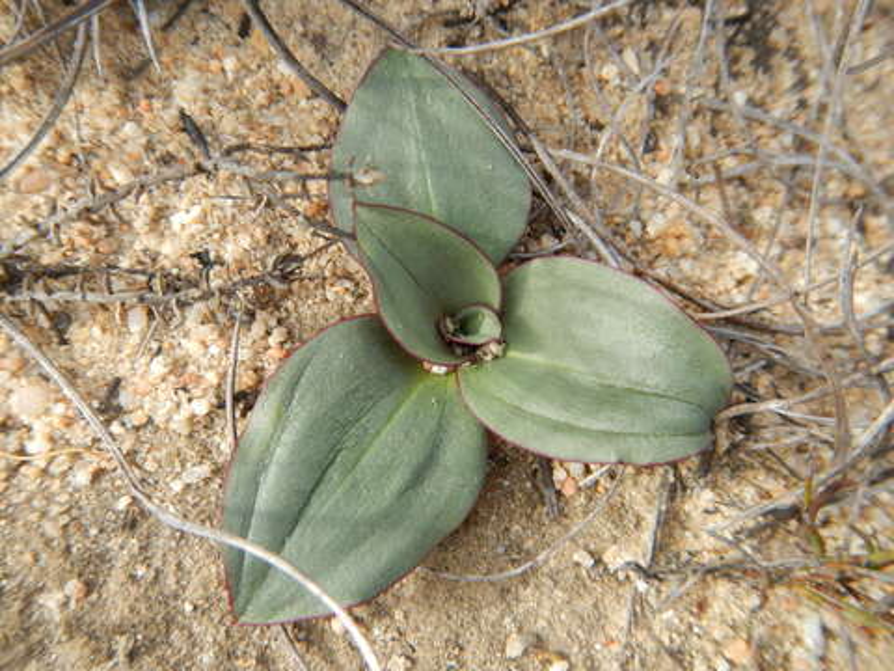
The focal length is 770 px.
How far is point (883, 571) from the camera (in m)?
0.139
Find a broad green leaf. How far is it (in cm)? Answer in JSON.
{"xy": [347, 474], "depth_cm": 14.3}
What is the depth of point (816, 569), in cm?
14.3
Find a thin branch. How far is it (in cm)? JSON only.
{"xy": [542, 554], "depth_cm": 15.6}
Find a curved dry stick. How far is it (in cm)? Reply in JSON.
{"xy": [773, 276], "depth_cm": 14.3}
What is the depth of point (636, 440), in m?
0.142
